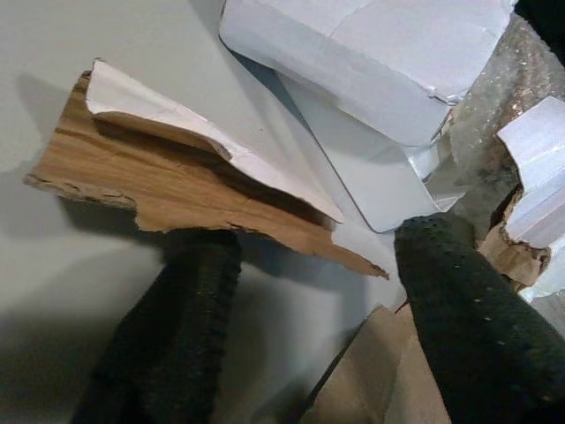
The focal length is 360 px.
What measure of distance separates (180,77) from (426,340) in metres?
0.100

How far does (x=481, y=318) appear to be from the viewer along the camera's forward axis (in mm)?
62

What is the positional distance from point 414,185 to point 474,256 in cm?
7.6

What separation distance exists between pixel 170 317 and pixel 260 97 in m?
0.094

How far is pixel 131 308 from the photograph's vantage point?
2.86 inches

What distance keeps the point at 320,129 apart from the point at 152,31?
0.233ft

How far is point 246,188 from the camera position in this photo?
100mm

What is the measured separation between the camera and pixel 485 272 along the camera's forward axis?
0.070 metres

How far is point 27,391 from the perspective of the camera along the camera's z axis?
0.064 m

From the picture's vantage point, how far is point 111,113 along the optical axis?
7.4 centimetres

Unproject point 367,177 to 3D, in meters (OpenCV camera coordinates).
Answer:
(0.034, -0.014, 0.149)

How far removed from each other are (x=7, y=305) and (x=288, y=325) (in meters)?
0.069

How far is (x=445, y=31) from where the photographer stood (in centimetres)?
11.7

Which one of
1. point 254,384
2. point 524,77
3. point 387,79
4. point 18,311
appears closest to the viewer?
point 18,311

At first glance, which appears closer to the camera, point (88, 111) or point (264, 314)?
point (88, 111)

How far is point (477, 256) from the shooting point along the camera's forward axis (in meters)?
0.074

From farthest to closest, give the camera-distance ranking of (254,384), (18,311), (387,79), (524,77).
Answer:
(524,77) > (387,79) > (254,384) > (18,311)

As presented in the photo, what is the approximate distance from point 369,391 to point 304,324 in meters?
0.030

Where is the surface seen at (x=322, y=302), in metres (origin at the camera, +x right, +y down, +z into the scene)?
(0.012, 0.030, 0.120)

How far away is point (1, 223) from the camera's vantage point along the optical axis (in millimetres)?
70

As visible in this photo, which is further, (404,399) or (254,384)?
(404,399)

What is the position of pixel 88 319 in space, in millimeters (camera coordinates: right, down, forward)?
(-40, 22, 73)

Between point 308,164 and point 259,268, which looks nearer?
point 259,268
